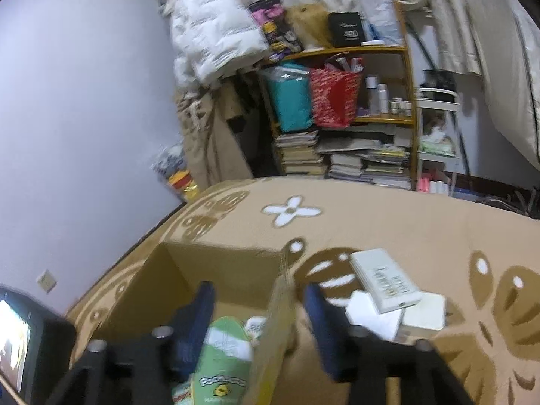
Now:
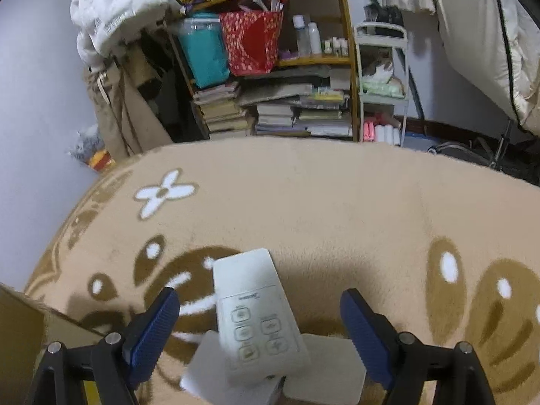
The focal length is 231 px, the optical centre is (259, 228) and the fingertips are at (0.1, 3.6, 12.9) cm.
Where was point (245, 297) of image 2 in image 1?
[379, 269]
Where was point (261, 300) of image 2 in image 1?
[389, 270]
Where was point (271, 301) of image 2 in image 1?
[395, 270]
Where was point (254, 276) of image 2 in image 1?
[381, 260]
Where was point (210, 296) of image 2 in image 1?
[349, 274]
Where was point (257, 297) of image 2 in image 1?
[386, 268]
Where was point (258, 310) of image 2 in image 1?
[389, 274]
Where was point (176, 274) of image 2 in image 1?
[320, 262]
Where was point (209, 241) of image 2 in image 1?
[341, 243]
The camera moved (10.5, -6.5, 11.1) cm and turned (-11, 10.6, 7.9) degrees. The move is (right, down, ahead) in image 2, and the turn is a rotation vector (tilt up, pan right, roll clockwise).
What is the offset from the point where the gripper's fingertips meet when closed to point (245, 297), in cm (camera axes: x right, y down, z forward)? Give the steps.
Same point in image 1: (379, 269)
Lens distortion: large, but it mostly cancels out here
Without the rotation = (379, 269) rotated by (11, -10.6, -7.9) degrees = (329, 210)
Disparity in y = 210 - 297 = -87 px
Pixels from centre = 210 - 228 = -18 px
Depth = (focal length * move down - pixels from centre * move ahead) / disparity = (231 * (-6.5) - (-18) * 11.1) / (-87) = (-1501.5 - (-199.8)) / (-87) = -1301.7 / (-87) = 15.0 cm
Right of the camera: about -0.9 cm
Down from the camera: about 4.6 cm
From the fingertips = (right, down, depth) - fingertips = (-0.9, 4.6, 15.0) - (0.1, 3.6, 12.9) = (-1.0, 1.0, 2.1) cm
If I closed now, would that point be between the fingertips? no
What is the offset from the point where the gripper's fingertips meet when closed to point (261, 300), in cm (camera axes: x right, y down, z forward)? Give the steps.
Same point in image 1: (389, 270)
Lens distortion: large, but it mostly cancels out here
Without the rotation = (389, 270) rotated by (11, -10.6, -7.9) degrees = (338, 210)
Disparity in y = 210 - 300 = -90 px
Pixels from centre = 210 - 228 = -18 px
Depth = (focal length * move down - pixels from centre * move ahead) / disparity = (231 * (-6.5) - (-18) * 11.1) / (-90) = (-1501.5 - (-199.8)) / (-90) = -1301.7 / (-90) = 14.5 cm
Right of the camera: about 0.2 cm
Down from the camera: about 4.7 cm
From the fingertips = (right, down, depth) - fingertips = (0.2, 4.7, 14.5) - (0.1, 3.6, 12.9) = (0.1, 1.1, 1.6) cm
If I closed now, would that point be between the fingertips? maybe
